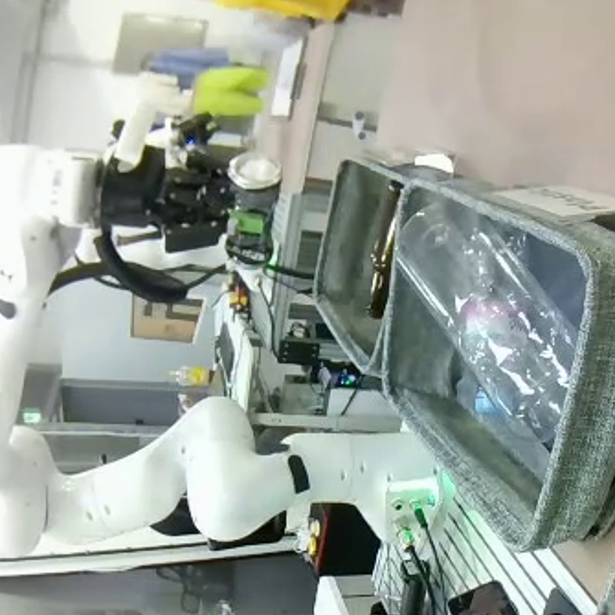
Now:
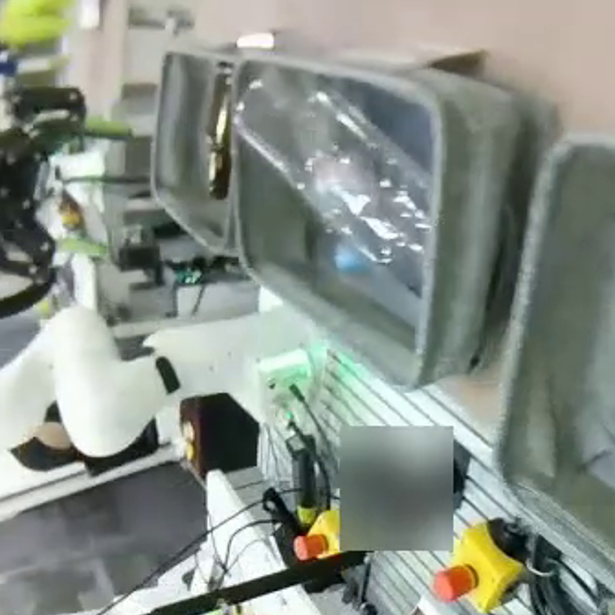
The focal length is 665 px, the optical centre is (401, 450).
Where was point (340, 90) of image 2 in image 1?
[500, 233]
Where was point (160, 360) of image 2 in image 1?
[294, 459]
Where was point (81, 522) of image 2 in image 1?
[195, 589]
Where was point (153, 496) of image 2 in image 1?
[269, 582]
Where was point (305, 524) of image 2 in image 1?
out of view
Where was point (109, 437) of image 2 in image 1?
[230, 524]
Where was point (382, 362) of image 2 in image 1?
[501, 517]
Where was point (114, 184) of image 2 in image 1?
[285, 275]
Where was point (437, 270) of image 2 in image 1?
[568, 436]
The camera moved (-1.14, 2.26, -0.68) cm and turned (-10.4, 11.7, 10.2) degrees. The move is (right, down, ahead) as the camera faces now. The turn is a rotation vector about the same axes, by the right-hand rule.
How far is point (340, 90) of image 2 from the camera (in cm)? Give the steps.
Same point in image 1: (500, 233)
Lens distortion: too large to triangulate
Estimated depth ≈ 55.9 cm
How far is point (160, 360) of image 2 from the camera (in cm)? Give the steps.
Same point in image 1: (294, 459)
Lens distortion: too large to triangulate
Estimated depth ≈ 95.7 cm
